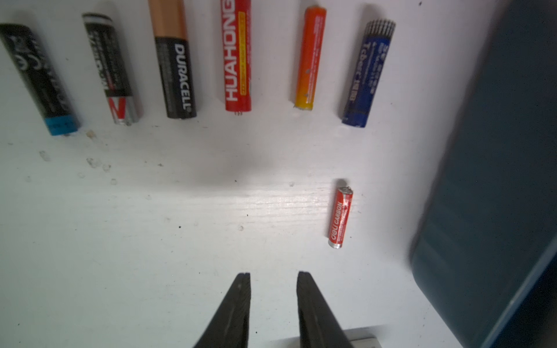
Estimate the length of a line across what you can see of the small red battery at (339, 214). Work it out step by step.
True span ≈ 4.3 cm
Edge pixels: (334, 248), (345, 186)
Span in the image = sqrt((345 - 334)^2 + (248 - 186)^2) = 63 px
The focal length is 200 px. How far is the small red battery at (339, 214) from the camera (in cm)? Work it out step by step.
Depth = focal length * true span / span in the image = 200 * 4.3 / 63 = 13.7 cm
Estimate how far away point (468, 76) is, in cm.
11.7
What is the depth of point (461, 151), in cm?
12.0
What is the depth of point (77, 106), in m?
0.097
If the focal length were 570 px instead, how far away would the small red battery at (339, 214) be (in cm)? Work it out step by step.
Depth = focal length * true span / span in the image = 570 * 4.3 / 63 = 38.9 cm
